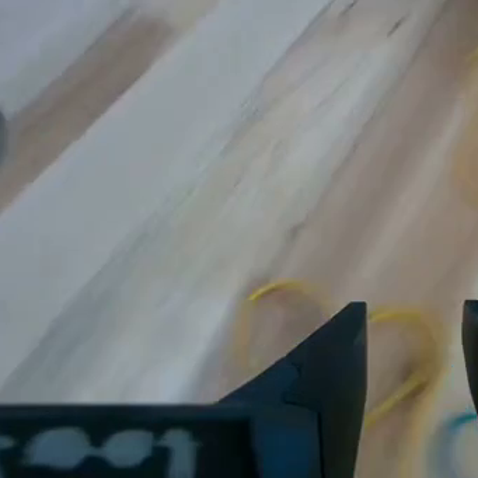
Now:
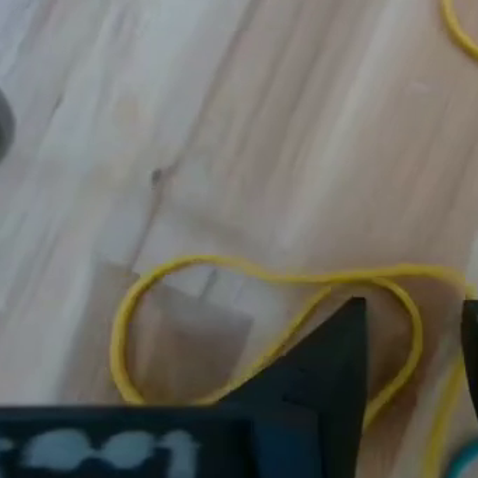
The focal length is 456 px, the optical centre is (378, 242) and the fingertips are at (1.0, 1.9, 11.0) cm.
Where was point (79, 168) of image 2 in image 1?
[241, 225]
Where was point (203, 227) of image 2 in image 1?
[311, 267]
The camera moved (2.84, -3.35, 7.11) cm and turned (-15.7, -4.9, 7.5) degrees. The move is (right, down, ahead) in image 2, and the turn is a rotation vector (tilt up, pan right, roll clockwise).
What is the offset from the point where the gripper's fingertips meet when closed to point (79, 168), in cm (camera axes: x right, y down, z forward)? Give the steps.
In image 1: (241, 225)
Lens distortion: small
Corrected for the turn = (241, 225) rotated by (15.7, 4.9, -7.5) degrees = (268, 114)
Shift in x = 268 − 79 = 189 px
Pixels from centre = 268 − 378 = -110 px
Depth = (focal length × move right − pixels from centre × move ahead) / shift = (456 × 2.84 − (-110) × 7.11) / 189 = (1295.04 − (-782.1)) / 189 = 2077.14 / 189 = 11.0 cm
Right of the camera = (x − centre x) × depth / focal length = (79 − 378) × 11.0 / 456 = -7.2 cm
Down from the camera = (y − centre y) × depth / focal length = (168 − 242) × 11.0 / 456 = -1.8 cm
From the fingertips = (right, down, depth) − fingertips = (-7.2, -1.8, 11.0) − (1.0, 1.9, 11.0) = (-8.2, -3.7, 0.0) cm
If I closed now, would that point be between the fingertips? no
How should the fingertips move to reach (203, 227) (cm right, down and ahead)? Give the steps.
In image 1: (311, 267)
Lens distortion: small
Corrected for the turn = (311, 267) rotated by (15.7, 4.9, -7.5) degrees = (345, 147)
Shift in x = 345 − 203 = 142 px
Pixels from centre = 345 − 378 = -33 px
Depth = (focal length × move right − pixels from centre × move ahead) / shift = (456 × 2.84 − (-33) × 7.11) / 142 = (1295.04 − (-234.63)) / 142 = 1529.67 / 142 = 10.8 cm
Right of the camera = (x − centre x) × depth / focal length = (203 − 378) × 10.8 / 456 = -4.1 cm
Down from the camera = (y − centre y) × depth / focal length = (227 − 242) × 10.8 / 456 = -0.4 cm
From the fingertips = (right, down, depth) − fingertips = (-4.1, -0.4, 10.8) − (1.0, 1.9, 11.0) = (-5.1, -2.3, -0.2) cm
If I closed now, would that point be between the fingertips? no
